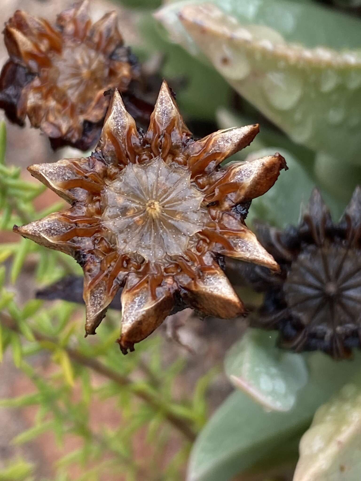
Prompt: Who's farther from the camera here, the point at (148, 220) or the blurred green leaf at (266, 371)?
Response: blurred green leaf at (266, 371)

Prompt: How far away from the viewer does the dried star-shaped seed capsule at (155, 216) sit, in centimeters?
Response: 9.4

Prompt: dist the pale center of seed capsule at (152, 209) to the blurred green leaf at (266, 371), in centimeters?
Response: 3.6

Prompt: What depth does the camera see the pale center of seed capsule at (152, 209) at, in centimeters?
Response: 9.4

Prompt: Kindly provide the distance between the dried star-shaped seed capsule at (155, 216) and the point at (148, 220). Give it in centimeters.
Response: 0.1

Prompt: What distance is the point at (30, 89) from the camera at, in centimeters?
Response: 11.2

Prompt: Distance from camera to the point at (136, 169): does it exceed 20 centimeters? (yes/no)
Response: No

